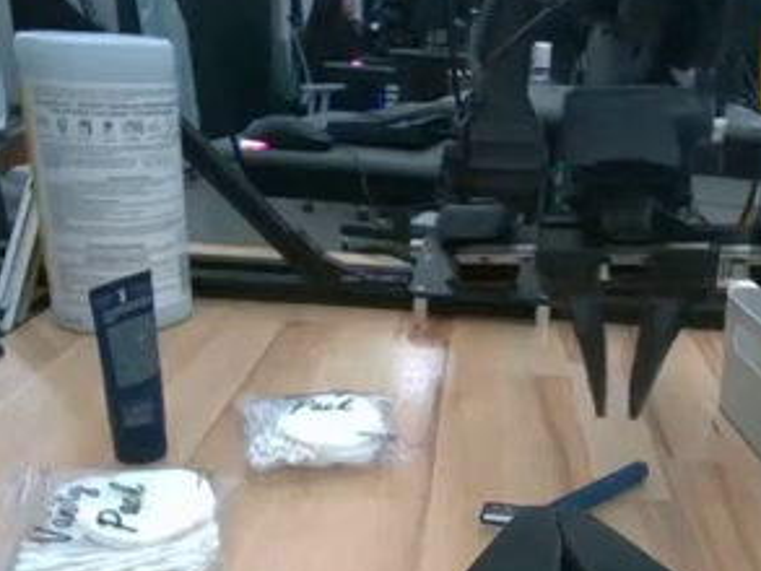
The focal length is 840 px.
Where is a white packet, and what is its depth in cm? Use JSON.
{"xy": [328, 429], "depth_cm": 47.1}
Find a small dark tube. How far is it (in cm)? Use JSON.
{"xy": [120, 299], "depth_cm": 43.2}
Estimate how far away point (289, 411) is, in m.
0.486
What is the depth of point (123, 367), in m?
0.438
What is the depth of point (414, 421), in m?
0.534
